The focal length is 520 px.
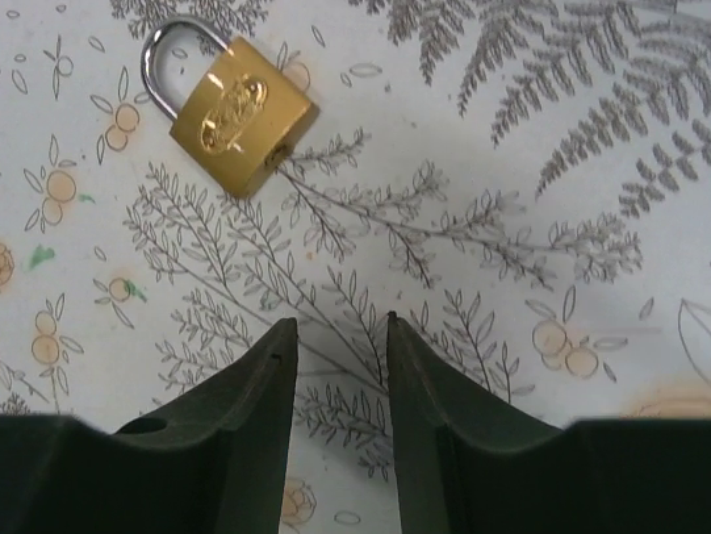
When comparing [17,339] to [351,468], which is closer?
[351,468]

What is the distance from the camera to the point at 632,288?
135 millimetres

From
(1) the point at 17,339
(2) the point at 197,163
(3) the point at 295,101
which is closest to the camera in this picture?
(3) the point at 295,101

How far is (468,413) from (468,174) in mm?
80

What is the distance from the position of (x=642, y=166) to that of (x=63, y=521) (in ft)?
0.466

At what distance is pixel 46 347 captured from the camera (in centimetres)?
18.8

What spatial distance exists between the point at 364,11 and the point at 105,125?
95 mm

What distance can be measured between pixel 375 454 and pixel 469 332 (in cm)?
4.8

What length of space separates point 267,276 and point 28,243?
9.7cm

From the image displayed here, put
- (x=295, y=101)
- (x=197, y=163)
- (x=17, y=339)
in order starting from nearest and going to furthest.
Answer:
(x=295, y=101) < (x=197, y=163) < (x=17, y=339)

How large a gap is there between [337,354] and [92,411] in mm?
98

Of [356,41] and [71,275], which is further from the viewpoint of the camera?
[71,275]

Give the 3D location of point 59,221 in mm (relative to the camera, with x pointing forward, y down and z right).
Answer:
(182, -16, -106)

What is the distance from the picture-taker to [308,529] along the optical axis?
167 millimetres

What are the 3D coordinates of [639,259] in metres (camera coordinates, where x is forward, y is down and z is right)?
(0.134, -0.002, 0.074)

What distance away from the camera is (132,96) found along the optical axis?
0.555 feet

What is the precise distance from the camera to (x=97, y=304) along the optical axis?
7.11 inches

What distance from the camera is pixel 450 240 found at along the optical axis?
146mm

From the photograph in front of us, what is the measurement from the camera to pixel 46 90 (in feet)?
0.584

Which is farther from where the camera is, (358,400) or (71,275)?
(71,275)

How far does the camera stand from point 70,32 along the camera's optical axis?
17.3cm

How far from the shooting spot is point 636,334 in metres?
0.136

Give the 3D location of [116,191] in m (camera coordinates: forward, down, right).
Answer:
(0.174, -0.026, -0.082)
